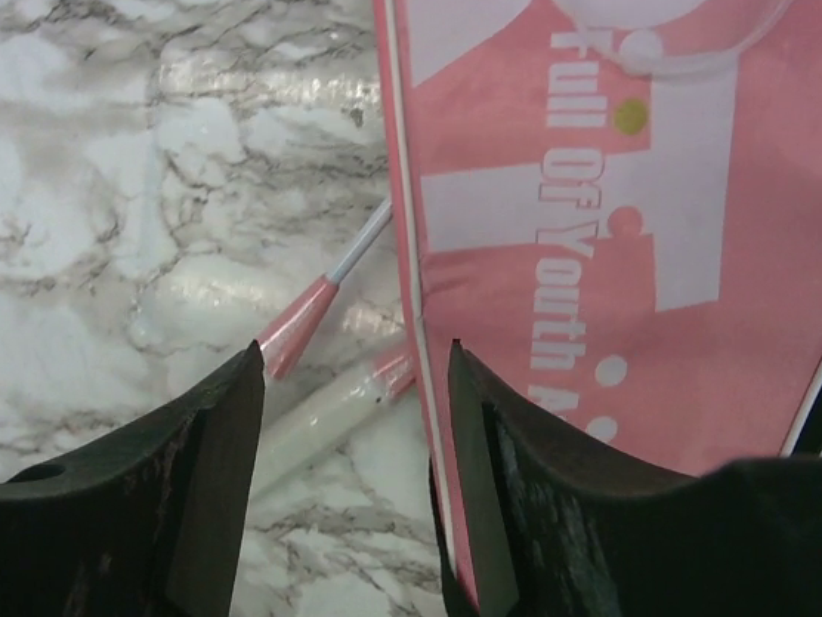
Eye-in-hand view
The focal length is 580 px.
**Question:** find the forward offset of the pink bag at (615, 104) from the fingertips along the gripper's pointing direction
(in inches)
**Answer:** 3.2

**Question:** How far to the side of the end effector does the pink bag at (615, 104) lie, in inches?
**Answer:** right 3.3

